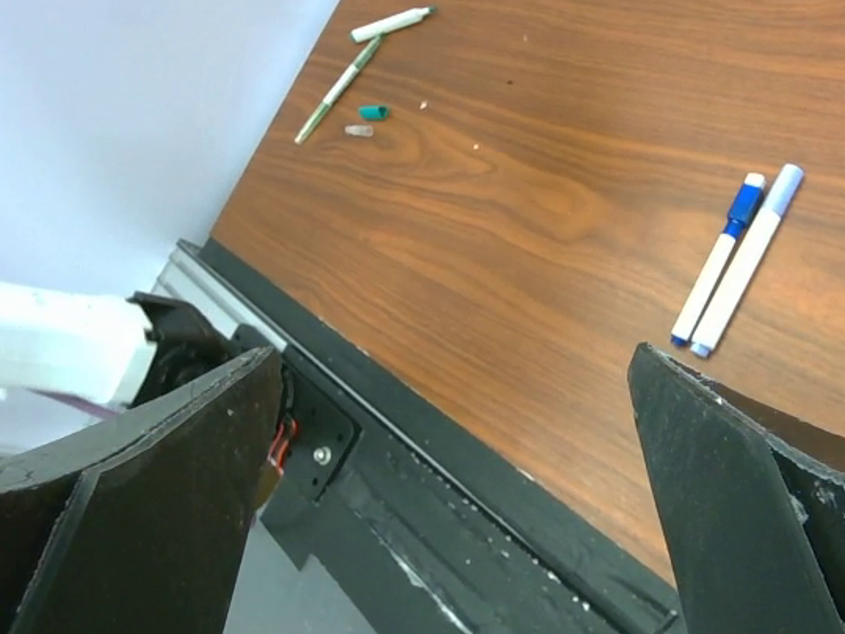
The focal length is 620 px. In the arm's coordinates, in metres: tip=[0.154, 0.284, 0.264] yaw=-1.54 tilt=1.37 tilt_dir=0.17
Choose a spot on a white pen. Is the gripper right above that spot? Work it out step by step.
White pen: at (707, 333)
Spot straight below the gripper: (717, 482)
Offset right in the image ≈ 0.011 m
Offset up in the image ≈ 0.080 m
Image right, in the arm's axes = (cos(yaw), sin(yaw)) = (cos(-1.54), sin(-1.54)) = (0.031, -1.000)
Image up, in the arm's axes = (-sin(yaw), cos(yaw)) = (1.000, 0.031)
Move = offset right × image right + offset up × image up = 0.011 × (0.031, -1.000) + 0.080 × (1.000, 0.031) = (0.080, -0.009) m
Target = tip + move = (0.154, 0.284) + (0.080, -0.009) = (0.234, 0.275) m
Length of the move = √(0.080² + (-0.009)²) = 0.081 m
Lined up (within 0.02 m)? 0.081 ≥ 0.02, so no
